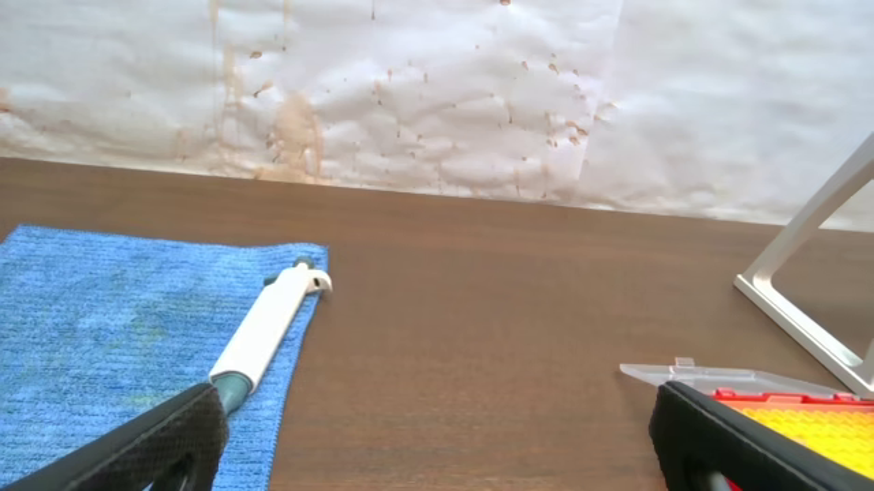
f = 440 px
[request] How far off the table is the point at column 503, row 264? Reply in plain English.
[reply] Its height is 0.0 cm.
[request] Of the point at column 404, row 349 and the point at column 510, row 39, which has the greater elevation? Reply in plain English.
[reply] The point at column 510, row 39 is higher.
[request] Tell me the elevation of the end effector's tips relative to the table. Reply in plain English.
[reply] The drop is 16.9 cm.
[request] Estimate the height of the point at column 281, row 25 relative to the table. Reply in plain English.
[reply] Its height is 19.2 cm.
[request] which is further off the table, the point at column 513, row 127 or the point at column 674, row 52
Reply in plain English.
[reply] The point at column 674, row 52 is higher.
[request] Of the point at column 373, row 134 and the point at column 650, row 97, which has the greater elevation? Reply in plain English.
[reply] It's the point at column 650, row 97.
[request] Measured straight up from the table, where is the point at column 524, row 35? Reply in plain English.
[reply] Its height is 21.4 cm.
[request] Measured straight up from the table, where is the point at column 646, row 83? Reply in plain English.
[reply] It's 17.8 cm up.
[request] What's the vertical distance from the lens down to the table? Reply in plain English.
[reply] The camera is at 24.8 cm.
